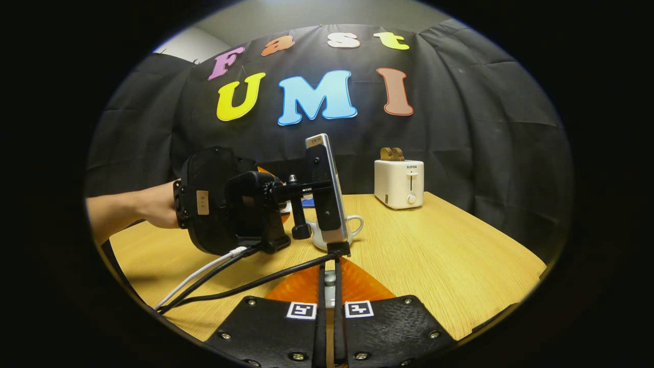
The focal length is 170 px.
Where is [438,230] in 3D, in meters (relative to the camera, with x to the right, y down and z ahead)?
(0.261, 0.122, 0.302)

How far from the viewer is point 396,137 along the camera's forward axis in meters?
0.657

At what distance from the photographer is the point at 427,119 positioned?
62.4 centimetres

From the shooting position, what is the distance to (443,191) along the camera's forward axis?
0.660 metres

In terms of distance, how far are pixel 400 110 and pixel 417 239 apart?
0.639m

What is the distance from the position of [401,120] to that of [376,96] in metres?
0.169

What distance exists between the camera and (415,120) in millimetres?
634

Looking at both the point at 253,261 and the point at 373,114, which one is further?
the point at 373,114

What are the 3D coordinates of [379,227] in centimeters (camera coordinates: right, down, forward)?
(12.7, 11.8, 36.7)

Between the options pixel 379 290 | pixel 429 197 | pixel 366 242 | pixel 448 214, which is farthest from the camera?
pixel 429 197

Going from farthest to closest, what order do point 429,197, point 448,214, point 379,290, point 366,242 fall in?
point 429,197, point 448,214, point 366,242, point 379,290

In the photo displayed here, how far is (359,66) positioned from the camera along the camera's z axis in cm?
59.3

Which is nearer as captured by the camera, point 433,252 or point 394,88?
point 433,252

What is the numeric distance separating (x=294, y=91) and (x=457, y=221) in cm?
85.2

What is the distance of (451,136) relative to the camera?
609 mm

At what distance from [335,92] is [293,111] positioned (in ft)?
0.718

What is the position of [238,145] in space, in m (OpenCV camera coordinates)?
(-0.439, -0.220, 0.706)

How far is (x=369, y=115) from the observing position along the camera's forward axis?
2.106 ft

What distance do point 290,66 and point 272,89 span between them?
7.25 inches

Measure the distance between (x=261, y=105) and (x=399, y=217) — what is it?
2.578ft

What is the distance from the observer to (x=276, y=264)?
0.807ft

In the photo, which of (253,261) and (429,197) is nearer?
(253,261)

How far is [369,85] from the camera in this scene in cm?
61.2
